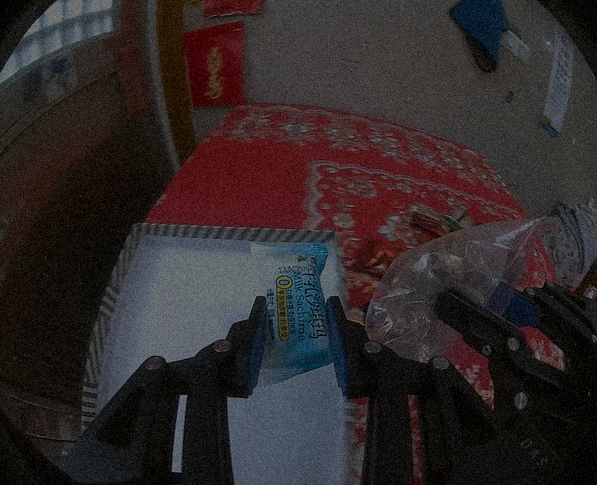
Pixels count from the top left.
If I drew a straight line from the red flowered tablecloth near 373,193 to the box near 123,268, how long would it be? 0.343 meters
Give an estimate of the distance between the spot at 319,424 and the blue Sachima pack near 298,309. It's about 0.124 meters.
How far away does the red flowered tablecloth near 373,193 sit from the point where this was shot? The depth is 0.329 meters.
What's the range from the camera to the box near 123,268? 0.188 meters, roughly.
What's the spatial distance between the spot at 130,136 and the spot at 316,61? The distance is about 0.501 meters.
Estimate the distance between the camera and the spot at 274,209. Estimated at 0.290 meters.
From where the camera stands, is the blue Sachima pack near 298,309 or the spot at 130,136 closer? The blue Sachima pack near 298,309 is nearer the lens.
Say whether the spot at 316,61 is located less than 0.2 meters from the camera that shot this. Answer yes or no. No
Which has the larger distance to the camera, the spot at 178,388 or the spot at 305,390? The spot at 305,390, by depth.
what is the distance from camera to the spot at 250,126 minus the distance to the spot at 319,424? Around 0.295 meters deeper.
